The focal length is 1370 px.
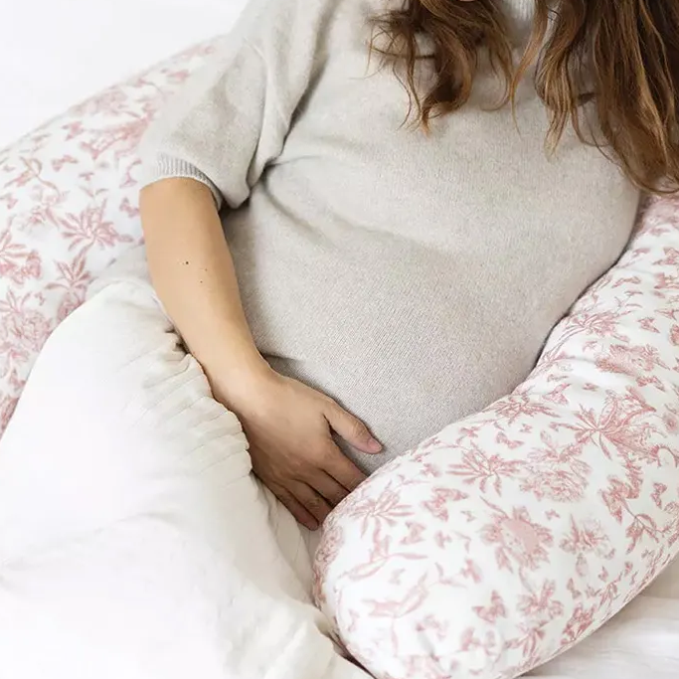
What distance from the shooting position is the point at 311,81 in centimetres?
123

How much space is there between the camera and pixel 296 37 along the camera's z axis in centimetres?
119

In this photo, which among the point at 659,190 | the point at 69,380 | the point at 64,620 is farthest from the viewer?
the point at 659,190

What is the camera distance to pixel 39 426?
1.06m

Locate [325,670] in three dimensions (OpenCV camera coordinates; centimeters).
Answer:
(-1, 22, 91)

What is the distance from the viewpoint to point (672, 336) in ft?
3.66

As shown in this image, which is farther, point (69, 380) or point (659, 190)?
point (659, 190)

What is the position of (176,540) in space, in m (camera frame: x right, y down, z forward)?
(-0.11, 0.14, 0.93)

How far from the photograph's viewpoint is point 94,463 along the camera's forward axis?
1010 millimetres

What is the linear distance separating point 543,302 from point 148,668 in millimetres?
488

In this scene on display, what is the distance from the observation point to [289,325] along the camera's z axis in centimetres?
114

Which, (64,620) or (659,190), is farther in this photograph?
(659,190)

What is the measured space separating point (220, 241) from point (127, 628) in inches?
14.8

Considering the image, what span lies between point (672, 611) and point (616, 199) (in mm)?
371

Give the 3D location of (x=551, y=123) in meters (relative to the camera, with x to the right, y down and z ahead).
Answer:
(0.19, -0.19, 1.22)

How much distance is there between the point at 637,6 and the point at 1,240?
0.59 m

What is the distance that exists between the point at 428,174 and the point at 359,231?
0.08 metres

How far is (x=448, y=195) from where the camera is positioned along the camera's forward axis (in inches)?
46.2

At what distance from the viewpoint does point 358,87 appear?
120 cm

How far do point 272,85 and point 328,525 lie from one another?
1.31 ft

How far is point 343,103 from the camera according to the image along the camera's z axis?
1.20m

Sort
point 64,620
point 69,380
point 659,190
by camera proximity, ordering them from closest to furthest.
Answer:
point 64,620
point 69,380
point 659,190

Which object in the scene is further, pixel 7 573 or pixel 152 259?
pixel 152 259
